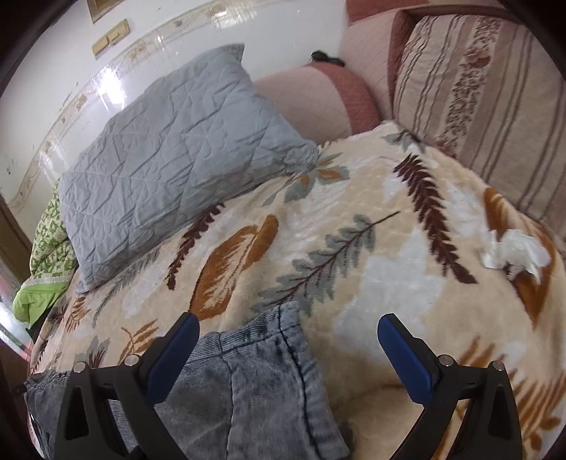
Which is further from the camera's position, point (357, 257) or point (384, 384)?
point (357, 257)

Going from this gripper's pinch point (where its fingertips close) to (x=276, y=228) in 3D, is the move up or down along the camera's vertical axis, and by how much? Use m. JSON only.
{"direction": "up", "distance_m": 0.063}

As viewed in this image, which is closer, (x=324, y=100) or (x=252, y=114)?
(x=252, y=114)

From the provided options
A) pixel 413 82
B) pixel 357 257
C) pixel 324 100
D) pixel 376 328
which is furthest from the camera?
pixel 324 100

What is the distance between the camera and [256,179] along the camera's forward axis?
36.5cm

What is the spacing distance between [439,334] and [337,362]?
0.085 meters

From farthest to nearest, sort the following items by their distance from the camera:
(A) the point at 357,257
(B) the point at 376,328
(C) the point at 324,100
1. (C) the point at 324,100
2. (A) the point at 357,257
3. (B) the point at 376,328

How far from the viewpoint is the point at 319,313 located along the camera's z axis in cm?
18.7

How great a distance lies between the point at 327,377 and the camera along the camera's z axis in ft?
0.474

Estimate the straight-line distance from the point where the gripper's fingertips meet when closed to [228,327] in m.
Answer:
0.083

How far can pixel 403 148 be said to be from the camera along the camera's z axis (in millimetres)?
325

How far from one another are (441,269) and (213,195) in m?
0.350

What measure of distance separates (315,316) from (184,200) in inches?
11.40

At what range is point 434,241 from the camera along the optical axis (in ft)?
0.610

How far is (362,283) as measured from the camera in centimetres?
19.0

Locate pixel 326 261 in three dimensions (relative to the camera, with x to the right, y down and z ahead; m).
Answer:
(0.041, 0.012, 0.223)

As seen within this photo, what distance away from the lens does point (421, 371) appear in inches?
2.41

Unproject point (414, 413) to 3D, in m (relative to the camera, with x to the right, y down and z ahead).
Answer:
(0.087, 0.112, 0.098)

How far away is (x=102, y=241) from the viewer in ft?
1.063

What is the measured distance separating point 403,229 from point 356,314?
0.110 metres

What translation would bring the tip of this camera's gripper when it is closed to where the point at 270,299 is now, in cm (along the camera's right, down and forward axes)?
(-1.7, 1.3, 8.4)

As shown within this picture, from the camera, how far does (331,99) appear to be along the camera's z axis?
414 millimetres

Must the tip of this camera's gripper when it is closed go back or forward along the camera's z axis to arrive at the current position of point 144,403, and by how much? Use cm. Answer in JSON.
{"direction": "back", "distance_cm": 8.6}

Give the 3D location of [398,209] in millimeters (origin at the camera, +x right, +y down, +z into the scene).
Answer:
(133, -48, 233)

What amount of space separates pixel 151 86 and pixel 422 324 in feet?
2.076

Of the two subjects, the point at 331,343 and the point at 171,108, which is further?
the point at 171,108

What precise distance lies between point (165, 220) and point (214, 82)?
0.284m
